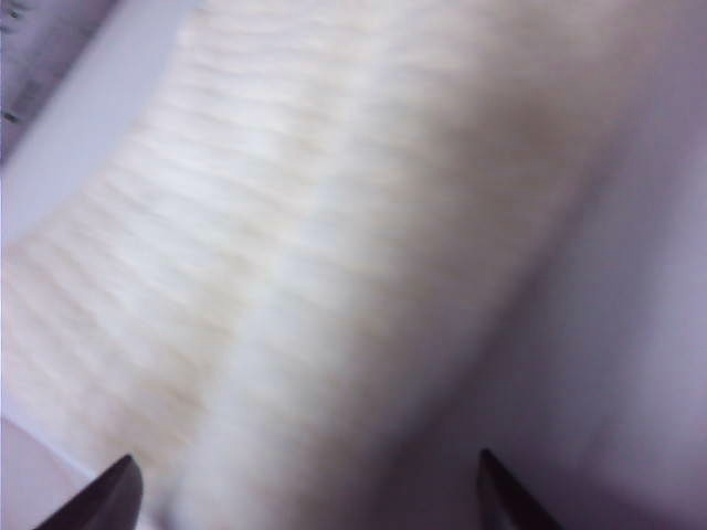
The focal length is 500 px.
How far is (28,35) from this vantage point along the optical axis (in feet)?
1.248

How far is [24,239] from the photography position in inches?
9.70

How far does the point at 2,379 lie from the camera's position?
209 mm

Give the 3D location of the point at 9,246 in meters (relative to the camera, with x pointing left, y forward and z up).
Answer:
(0.174, 0.250, 0.008)

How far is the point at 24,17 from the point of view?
380 mm

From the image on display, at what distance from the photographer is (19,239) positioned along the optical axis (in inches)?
9.80

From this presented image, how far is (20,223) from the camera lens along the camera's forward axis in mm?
252

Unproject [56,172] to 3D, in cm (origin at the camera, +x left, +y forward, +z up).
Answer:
(15.3, 25.6, 4.6)

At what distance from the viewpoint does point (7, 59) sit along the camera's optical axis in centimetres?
37.7

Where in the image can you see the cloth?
(287, 254)

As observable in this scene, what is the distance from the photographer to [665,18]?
13.4 centimetres
